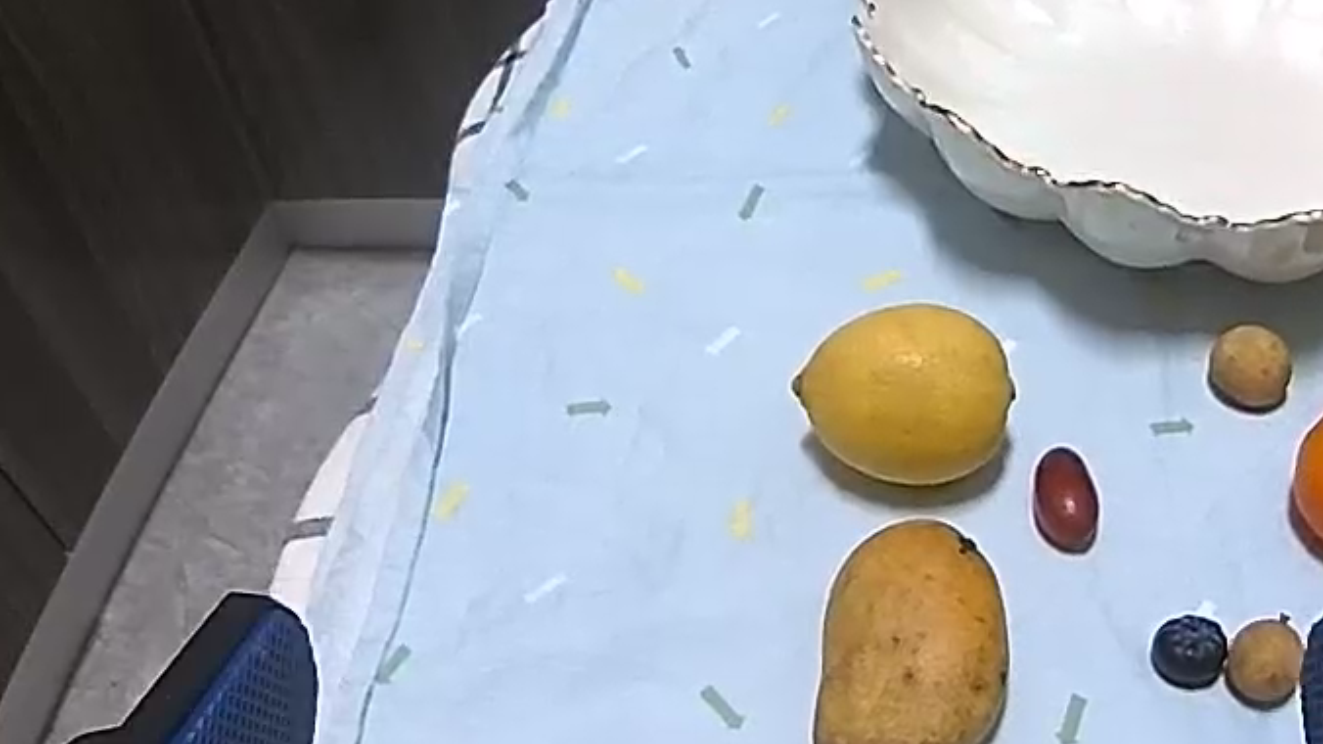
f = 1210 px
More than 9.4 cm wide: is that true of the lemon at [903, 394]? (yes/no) No
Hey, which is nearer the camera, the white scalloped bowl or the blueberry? The blueberry
